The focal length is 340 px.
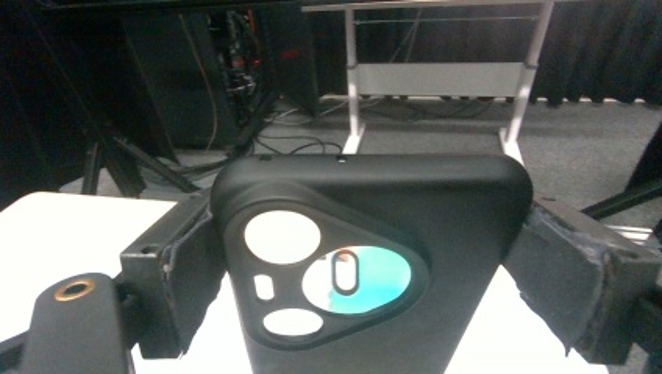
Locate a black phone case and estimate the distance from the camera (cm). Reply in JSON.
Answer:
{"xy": [367, 257], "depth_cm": 8.2}

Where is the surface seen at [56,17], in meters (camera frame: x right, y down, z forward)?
(-0.900, -0.556, 1.111)

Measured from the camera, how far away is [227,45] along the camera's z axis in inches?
67.03

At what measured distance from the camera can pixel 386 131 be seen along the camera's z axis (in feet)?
6.067

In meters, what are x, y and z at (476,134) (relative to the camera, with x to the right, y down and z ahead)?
(0.757, -0.266, 1.747)

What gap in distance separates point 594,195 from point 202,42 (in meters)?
1.669

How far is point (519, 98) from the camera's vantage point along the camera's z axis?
1.461 m

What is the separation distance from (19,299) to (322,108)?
1814 mm

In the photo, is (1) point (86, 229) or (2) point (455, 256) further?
(1) point (86, 229)

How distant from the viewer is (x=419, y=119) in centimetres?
191.8

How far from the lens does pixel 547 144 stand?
1.635m

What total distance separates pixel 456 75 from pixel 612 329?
1.610 m

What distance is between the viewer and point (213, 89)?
146.5cm

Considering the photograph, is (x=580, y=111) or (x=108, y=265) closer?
(x=108, y=265)

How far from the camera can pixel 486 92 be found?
5.018 feet

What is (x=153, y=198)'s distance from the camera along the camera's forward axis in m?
1.553
